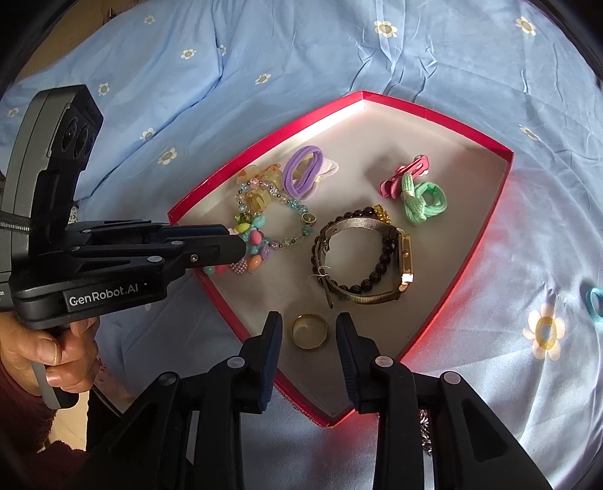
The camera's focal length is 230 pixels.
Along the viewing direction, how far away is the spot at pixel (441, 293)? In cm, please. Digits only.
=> 12.4
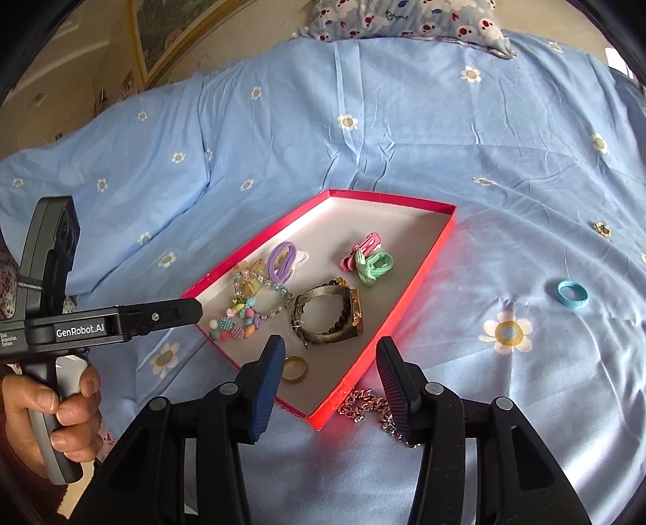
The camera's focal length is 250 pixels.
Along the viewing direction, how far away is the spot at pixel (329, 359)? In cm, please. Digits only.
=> 18.0
